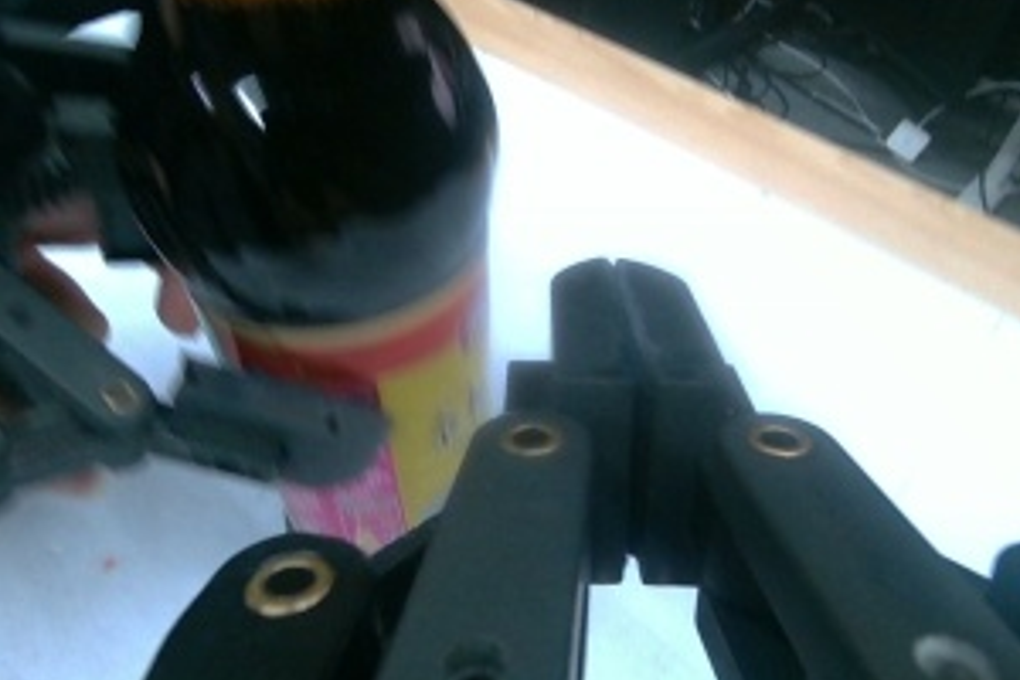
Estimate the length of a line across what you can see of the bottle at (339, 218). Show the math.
Actual span ≈ 5.5 cm
Endpoints: (149, 226), (485, 213)
Span in pixels = sqrt((485 - 149)^2 + (226 - 213)^2) = 336 px
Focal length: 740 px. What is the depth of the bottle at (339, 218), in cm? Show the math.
Distance = focal length * actual span / span in pixels = 740 * 5.5 / 336 = 12.1 cm
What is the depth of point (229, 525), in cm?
24.2
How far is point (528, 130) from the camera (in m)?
0.407
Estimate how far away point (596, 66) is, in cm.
48.7
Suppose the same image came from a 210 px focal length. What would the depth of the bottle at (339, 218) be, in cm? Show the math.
Distance = focal length * actual span / span in pixels = 210 * 5.5 / 336 = 3.4 cm
